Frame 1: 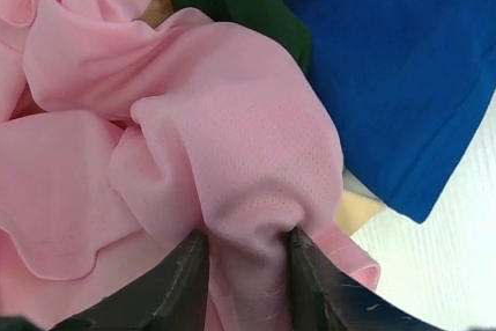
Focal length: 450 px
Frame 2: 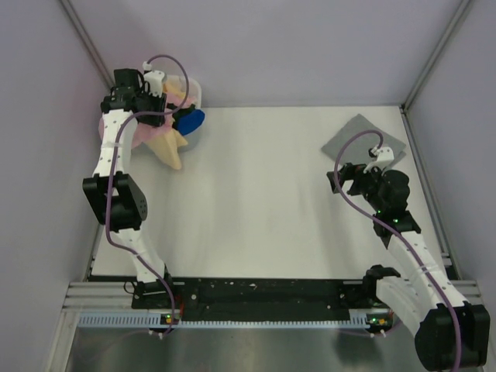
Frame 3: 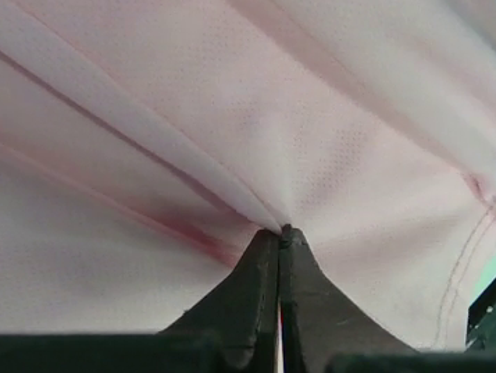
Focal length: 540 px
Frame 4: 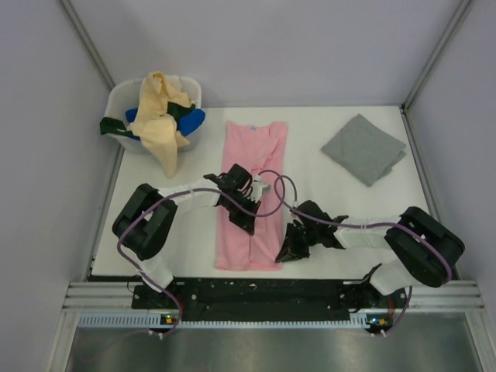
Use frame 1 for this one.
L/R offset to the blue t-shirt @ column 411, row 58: 6.6 cm to the right
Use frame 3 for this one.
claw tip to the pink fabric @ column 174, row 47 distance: 6.1 cm
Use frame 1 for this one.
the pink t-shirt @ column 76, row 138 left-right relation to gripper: left
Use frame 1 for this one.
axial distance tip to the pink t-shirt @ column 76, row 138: 4.0 cm
